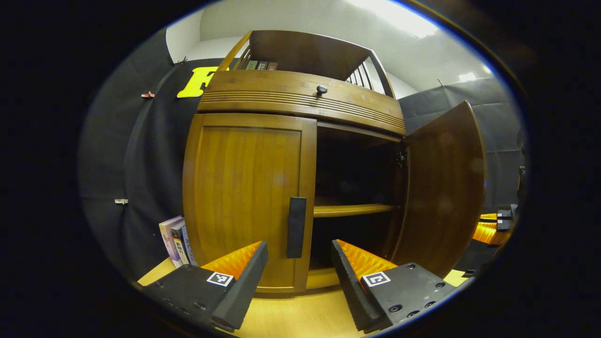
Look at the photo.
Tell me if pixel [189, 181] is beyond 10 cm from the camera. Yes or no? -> yes
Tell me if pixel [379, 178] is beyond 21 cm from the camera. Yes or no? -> yes
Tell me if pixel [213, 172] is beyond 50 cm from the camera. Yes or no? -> no
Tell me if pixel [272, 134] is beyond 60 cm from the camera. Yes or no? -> no
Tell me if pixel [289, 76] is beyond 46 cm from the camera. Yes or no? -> no
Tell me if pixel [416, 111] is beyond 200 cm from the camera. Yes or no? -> no
